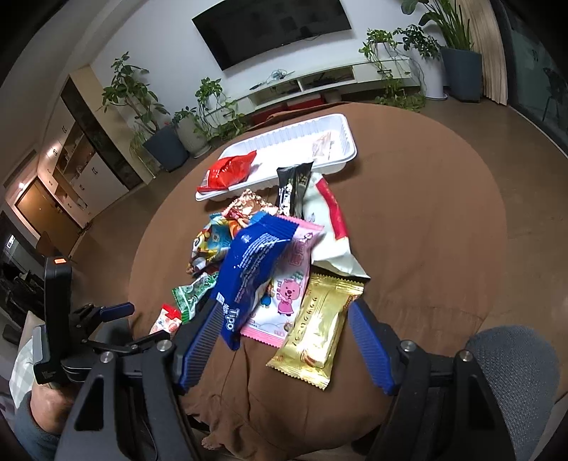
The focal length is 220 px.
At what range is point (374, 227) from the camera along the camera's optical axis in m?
0.220

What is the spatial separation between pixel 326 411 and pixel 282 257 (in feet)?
0.461

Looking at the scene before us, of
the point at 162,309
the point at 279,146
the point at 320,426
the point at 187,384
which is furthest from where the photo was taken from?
the point at 279,146

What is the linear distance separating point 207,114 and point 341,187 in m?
2.034

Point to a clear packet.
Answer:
(321, 145)

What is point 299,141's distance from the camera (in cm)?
40.8

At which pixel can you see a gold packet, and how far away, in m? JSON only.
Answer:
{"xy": [316, 329], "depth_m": 0.167}

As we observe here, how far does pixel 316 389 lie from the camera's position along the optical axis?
145 mm

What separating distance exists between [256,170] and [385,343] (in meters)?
0.372

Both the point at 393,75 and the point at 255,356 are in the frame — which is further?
the point at 393,75

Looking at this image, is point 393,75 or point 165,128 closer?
point 393,75

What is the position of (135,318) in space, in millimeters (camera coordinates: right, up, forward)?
(-238, -119, 276)

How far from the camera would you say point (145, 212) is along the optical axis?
184.7 cm

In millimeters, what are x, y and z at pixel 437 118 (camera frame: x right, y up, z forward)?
(1069, 883, 1053)

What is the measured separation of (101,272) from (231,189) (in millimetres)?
2164

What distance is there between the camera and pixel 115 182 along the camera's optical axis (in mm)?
2428

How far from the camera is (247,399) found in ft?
0.507

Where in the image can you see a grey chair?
[514, 390]

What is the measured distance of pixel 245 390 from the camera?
0.161 meters

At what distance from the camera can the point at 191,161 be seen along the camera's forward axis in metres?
2.101

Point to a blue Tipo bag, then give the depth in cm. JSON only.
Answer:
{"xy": [252, 262], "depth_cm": 17.8}
